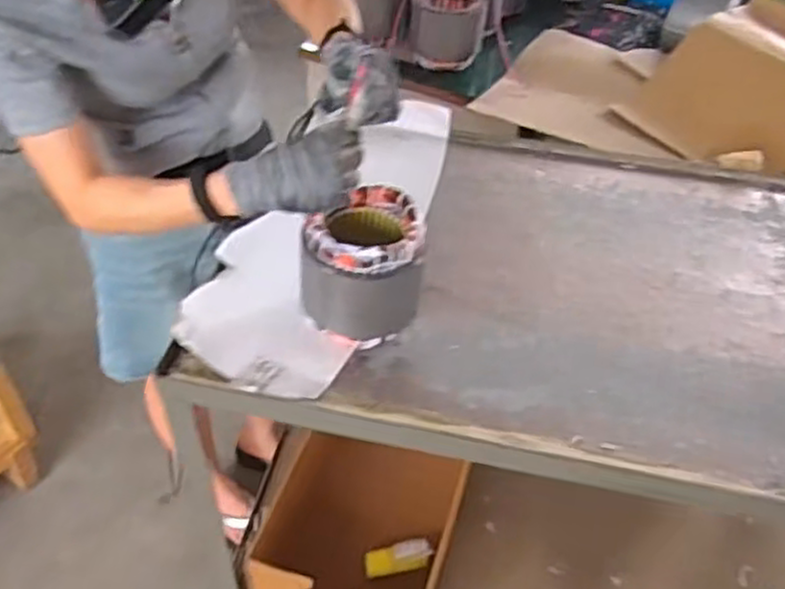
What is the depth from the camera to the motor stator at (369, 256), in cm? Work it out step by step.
Edges: (363, 186), (363, 347)
Physical size across the line of sight ≈ 20.8 cm
Apparent size = 347 - 186 = 161 px
Focal length ≈ 740 px
Depth = focal length * physical size / apparent size = 740 * 20.8 / 161 = 95.6 cm
